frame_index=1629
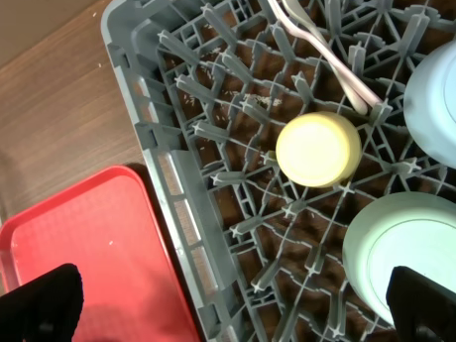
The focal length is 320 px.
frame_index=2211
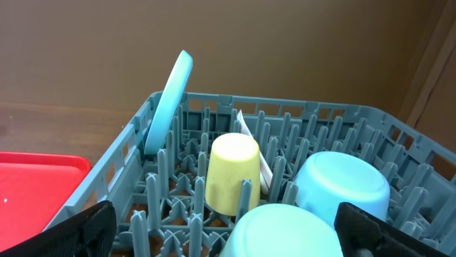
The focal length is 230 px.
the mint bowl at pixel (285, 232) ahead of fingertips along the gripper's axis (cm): 6.9
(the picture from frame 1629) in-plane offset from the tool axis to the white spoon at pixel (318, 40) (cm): right 7.6; up 5.1
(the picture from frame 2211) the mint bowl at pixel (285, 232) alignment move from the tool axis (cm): right 5.1; down 9.0
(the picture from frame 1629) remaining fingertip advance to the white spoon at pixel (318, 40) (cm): 24.5
